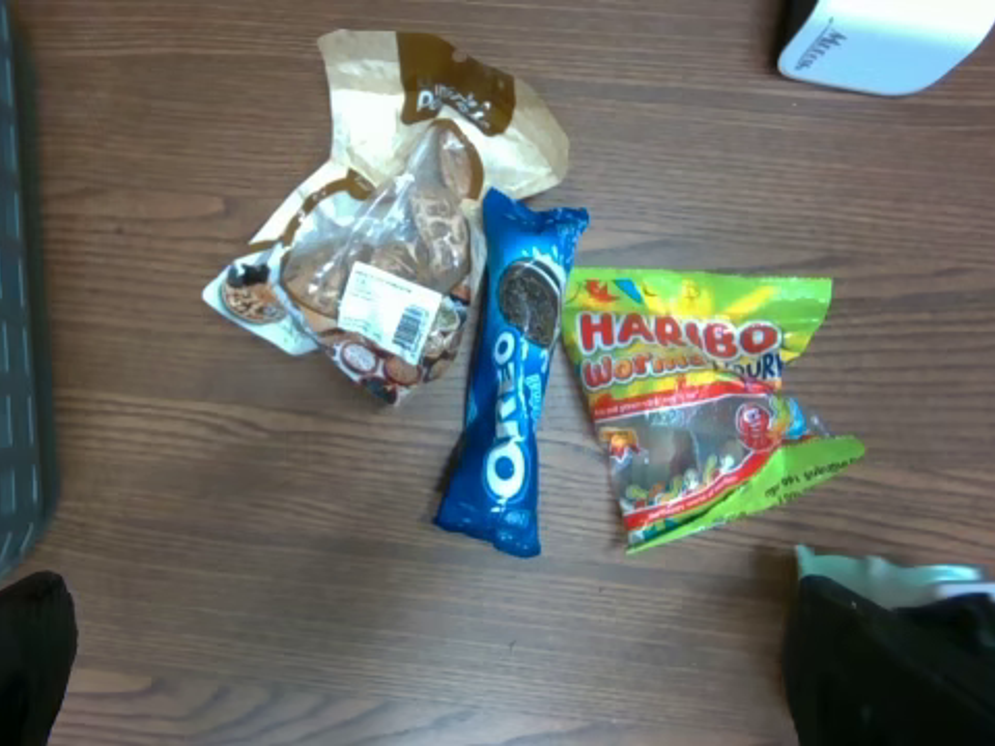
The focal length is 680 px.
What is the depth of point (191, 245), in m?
0.404
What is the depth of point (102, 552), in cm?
39.6
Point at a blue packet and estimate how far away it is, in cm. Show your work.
Location: (488, 508)
Edges: (487, 539), (536, 213)
Apparent size = √((536 - 487)² + (539 - 213)²) = 330 px
Actual size ≈ 18.0 cm
Depth = focal length × actual size / apparent size = 680 × 18.0 / 330 = 37.1 cm
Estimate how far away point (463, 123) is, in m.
0.362
